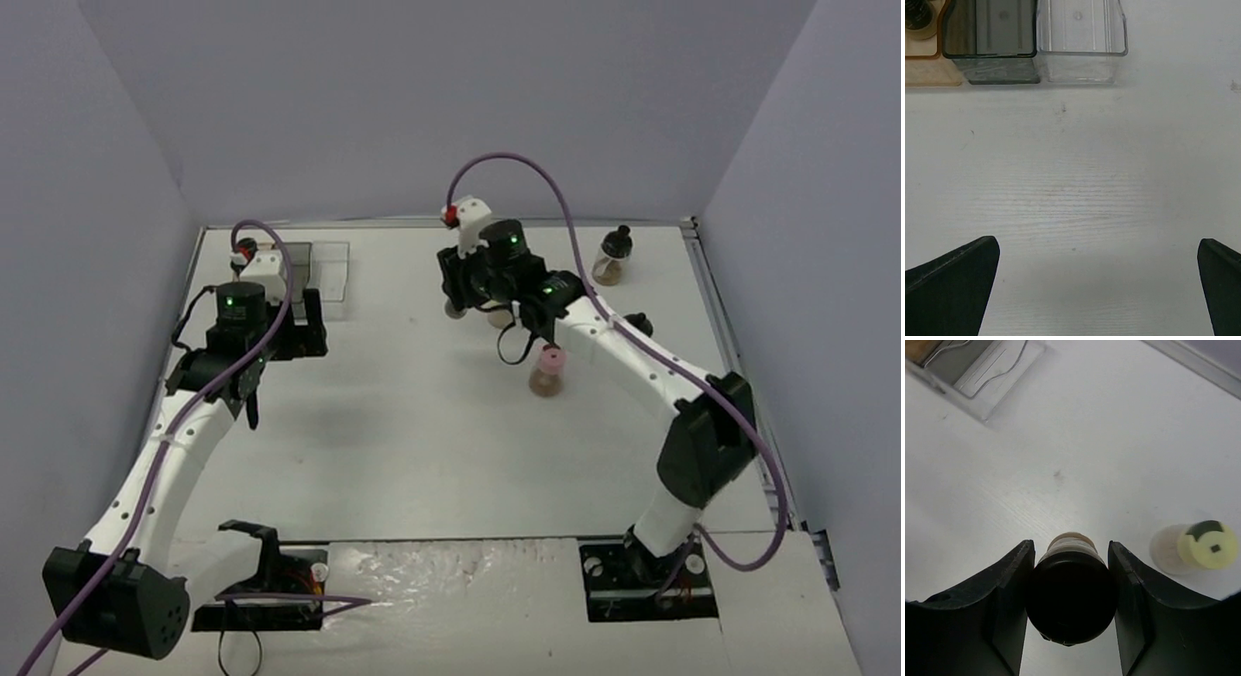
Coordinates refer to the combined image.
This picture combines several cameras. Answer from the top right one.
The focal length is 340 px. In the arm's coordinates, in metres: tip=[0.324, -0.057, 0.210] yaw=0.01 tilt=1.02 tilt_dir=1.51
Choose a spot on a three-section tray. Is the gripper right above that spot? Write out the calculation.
Three-section tray: pixel (991, 73)
Where the gripper would land: (1083, 248)
Error right in the picture ≈ -0.090 m
Error up in the picture ≈ 0.166 m
Picture right, in the arm's axes = (cos(yaw), sin(yaw)) = (cos(0.01), sin(0.01)) = (1.000, 0.010)
Picture up, in the arm's axes = (-sin(yaw), cos(yaw)) = (-0.010, 1.000)
Move = error right · picture right + error up · picture up = -0.090 · (1.000, 0.010) + 0.166 · (-0.010, 1.000) = (-0.092, 0.165) m
Goal = tip + move = (0.324, -0.057) + (-0.092, 0.165) = (0.232, 0.108) m
Distance to move = √((-0.092)² + 0.165²) = 0.189 m
Lined up (within 0.02 m)? 0.189 ≥ 0.02, so no
